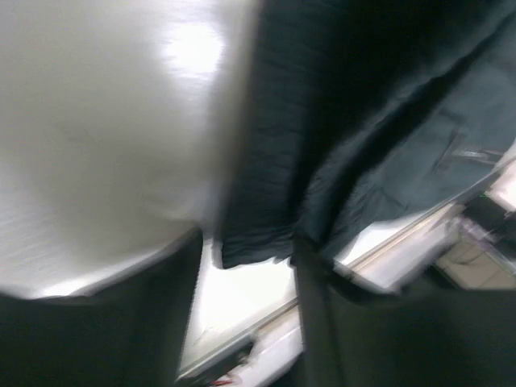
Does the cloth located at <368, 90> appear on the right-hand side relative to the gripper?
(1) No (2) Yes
2
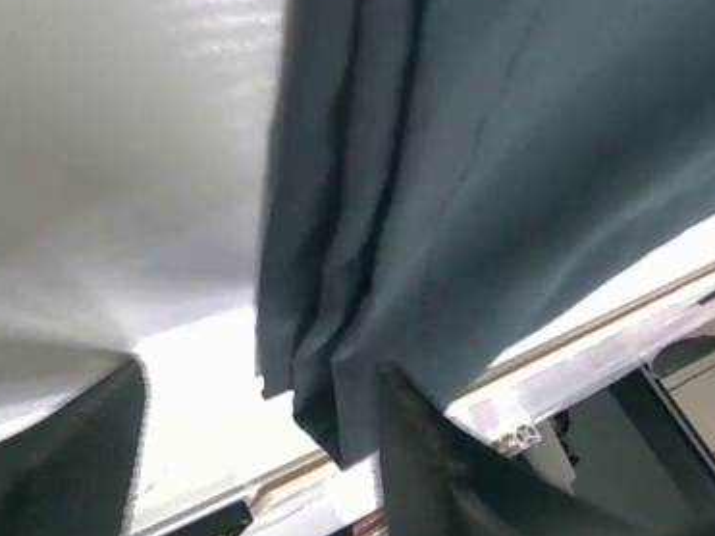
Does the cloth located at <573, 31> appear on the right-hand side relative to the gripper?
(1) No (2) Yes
2
